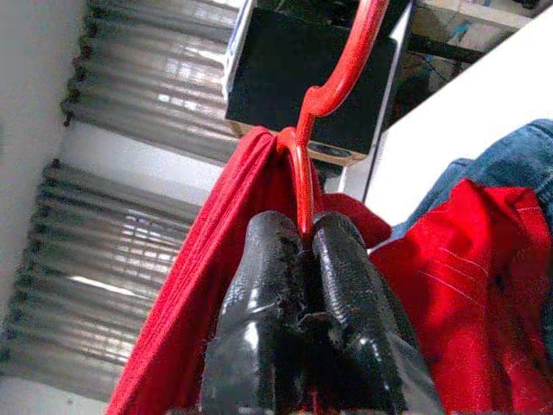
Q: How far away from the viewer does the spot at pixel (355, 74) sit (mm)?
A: Close to 74 mm.
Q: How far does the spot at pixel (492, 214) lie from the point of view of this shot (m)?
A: Close to 0.196 m.
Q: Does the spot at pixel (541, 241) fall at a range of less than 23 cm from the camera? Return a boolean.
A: True
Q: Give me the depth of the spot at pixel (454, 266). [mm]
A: The spot at pixel (454, 266) sits about 176 mm away.
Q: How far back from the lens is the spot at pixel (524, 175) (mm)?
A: I'd say 216 mm.
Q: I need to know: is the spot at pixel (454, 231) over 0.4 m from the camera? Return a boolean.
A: False
